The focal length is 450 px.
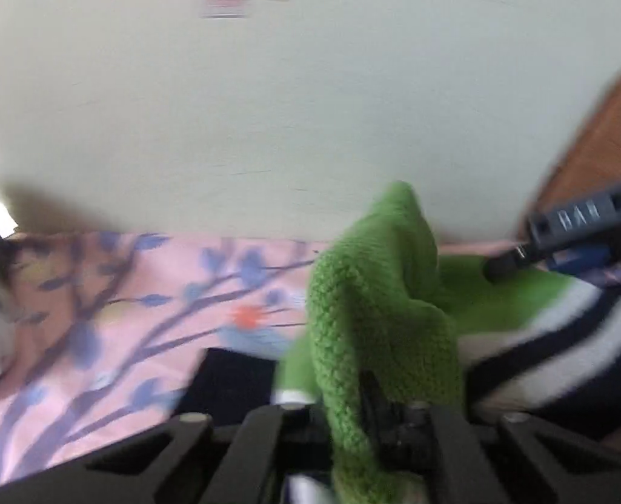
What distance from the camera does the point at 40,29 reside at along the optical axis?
0.285 m

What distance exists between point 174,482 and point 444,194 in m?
0.362

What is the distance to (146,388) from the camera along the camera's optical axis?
0.261 meters

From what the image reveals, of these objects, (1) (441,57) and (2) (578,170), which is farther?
(2) (578,170)

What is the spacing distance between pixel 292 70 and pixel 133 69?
127 millimetres

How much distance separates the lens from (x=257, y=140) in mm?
357

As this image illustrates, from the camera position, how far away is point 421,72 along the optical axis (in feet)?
1.075

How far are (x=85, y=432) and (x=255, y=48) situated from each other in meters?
0.287

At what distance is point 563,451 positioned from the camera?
73 mm

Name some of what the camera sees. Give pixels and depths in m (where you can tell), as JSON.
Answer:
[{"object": "pink floral bedsheet", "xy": [114, 323], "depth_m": 0.311}, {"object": "small green knit sweater", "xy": [380, 311]}]

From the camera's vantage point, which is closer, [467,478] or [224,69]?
[467,478]

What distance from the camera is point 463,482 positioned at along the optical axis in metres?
0.064

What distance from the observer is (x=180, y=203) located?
15.14 inches

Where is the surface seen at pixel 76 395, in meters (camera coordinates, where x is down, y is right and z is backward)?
(0.089, -0.154, -0.252)

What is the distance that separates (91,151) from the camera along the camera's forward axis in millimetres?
353

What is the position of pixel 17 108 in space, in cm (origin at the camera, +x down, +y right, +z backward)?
(-12.9, -26.2, -32.1)

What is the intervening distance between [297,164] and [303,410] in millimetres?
287

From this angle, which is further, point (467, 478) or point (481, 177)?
point (481, 177)
